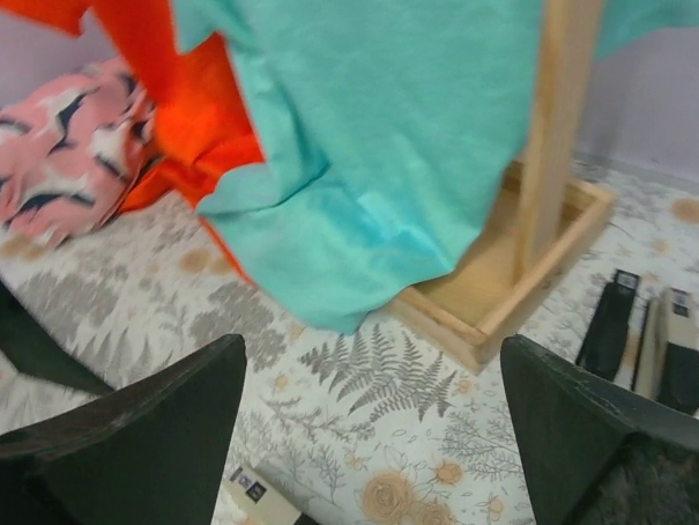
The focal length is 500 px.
Input: if the hand moves 300 millimetres straight ahead, does it still fall short of the black-and-cream oblong stapler at column 668, row 376
Output: No.
Input: Horizontal alignment with the black-and-cream oblong stapler at column 668, row 376 requires moving which way, left or right?
Output: right
Input: Give me the depth of the flowered table cloth at column 376, row 433. Measure in mm. Digits only.
Output: 452
Input: Side offset from my fingertips to the flowered table cloth at column 376, row 433? Measure in mm. Digits only. Positive means left.
Output: -1
